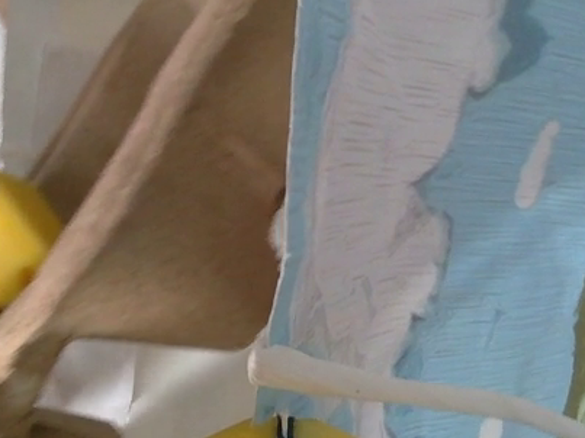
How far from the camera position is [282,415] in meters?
0.091

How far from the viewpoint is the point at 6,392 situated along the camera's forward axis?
3.08 inches

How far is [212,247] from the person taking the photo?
3.52 inches

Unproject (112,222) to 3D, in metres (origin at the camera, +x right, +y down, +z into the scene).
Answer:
(-0.023, 0.001, 0.073)

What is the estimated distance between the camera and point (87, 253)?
0.072m

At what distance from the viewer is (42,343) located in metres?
0.075

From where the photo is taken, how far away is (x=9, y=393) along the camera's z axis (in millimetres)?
78

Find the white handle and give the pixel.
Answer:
(440, 396)

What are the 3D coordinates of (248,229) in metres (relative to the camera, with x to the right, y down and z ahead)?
(-0.007, 0.002, 0.096)

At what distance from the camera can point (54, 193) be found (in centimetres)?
13.1

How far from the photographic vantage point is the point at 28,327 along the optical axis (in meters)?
0.073
